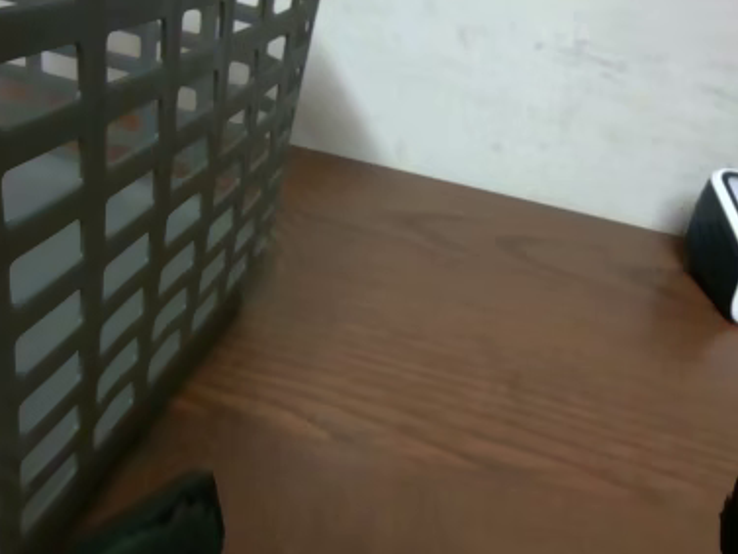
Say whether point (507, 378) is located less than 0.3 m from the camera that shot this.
No
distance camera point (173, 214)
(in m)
Depth: 0.25 m.
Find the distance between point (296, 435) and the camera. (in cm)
Around 33 cm.
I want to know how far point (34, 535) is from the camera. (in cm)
Looks like 23 cm.
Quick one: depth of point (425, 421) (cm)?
That's 35 cm.
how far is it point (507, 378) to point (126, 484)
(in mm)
approx 212 mm
